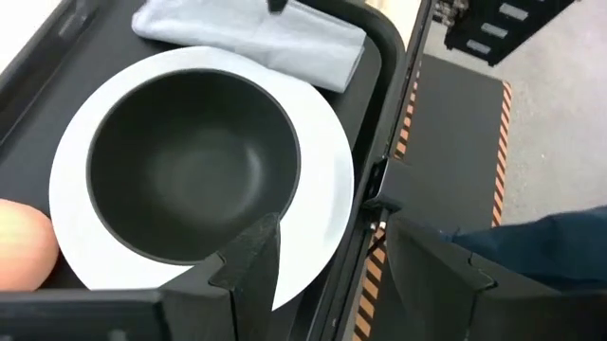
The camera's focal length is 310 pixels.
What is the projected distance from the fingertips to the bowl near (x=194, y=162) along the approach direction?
175 millimeters
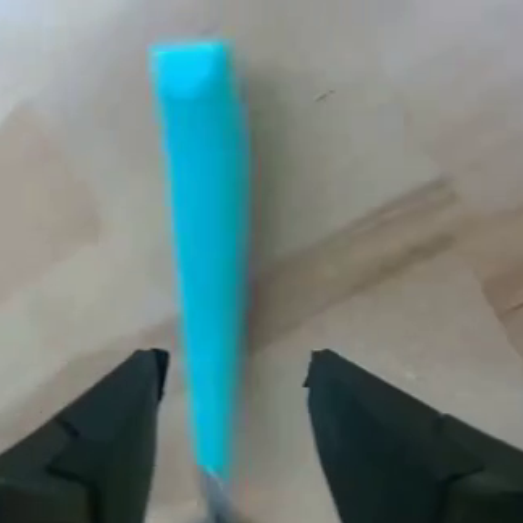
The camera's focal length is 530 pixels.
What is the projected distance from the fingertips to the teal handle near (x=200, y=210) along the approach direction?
26 millimeters
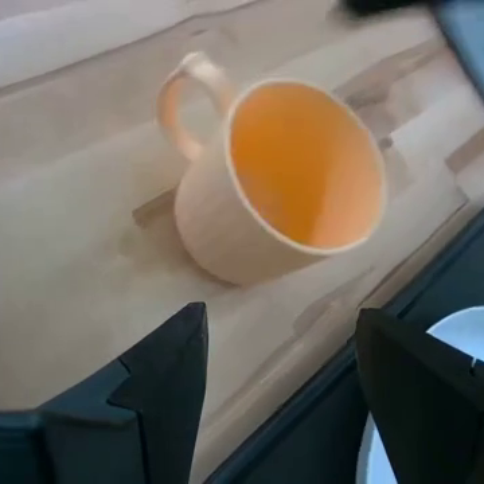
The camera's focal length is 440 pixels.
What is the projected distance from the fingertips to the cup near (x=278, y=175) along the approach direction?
167 millimeters
